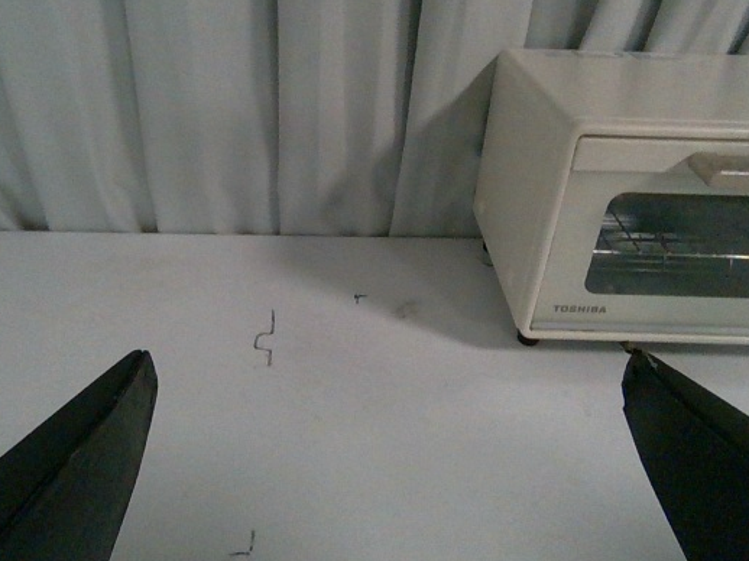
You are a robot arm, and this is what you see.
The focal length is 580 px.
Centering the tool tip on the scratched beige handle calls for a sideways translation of 0.235 meters right.
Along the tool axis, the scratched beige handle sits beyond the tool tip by 0.244 meters.
